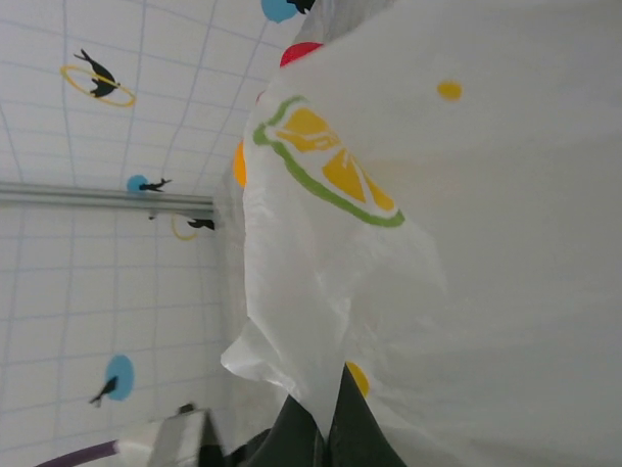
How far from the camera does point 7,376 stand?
694mm

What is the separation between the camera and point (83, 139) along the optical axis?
706 mm

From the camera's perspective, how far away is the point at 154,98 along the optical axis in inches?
25.31

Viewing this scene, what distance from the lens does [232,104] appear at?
0.681 meters

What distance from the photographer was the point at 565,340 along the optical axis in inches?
8.16

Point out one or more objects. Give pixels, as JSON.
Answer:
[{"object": "red fruit", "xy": [300, 53]}]

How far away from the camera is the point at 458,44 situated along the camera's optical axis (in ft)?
0.825

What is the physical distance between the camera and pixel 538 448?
0.664 ft

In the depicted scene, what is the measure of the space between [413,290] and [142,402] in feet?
2.335

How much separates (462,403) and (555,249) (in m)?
0.101

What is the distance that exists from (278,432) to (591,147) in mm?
232

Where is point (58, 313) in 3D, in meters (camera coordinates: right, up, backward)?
(-0.482, -0.152, -0.762)

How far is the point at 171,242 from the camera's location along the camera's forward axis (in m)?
0.914

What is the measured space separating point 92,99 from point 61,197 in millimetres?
294

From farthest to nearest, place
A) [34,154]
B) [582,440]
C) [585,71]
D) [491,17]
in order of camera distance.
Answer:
[34,154]
[491,17]
[585,71]
[582,440]

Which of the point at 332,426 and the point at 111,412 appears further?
the point at 111,412

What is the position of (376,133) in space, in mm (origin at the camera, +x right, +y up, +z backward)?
(43, 66, -261)

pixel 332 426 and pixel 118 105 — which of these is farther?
pixel 118 105
